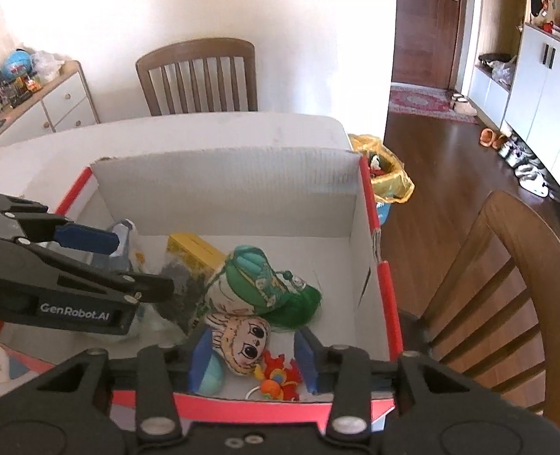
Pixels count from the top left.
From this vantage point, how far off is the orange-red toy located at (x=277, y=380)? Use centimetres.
22.8

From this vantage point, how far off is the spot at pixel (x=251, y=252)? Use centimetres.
23.5

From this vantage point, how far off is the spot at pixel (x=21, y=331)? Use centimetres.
18.7

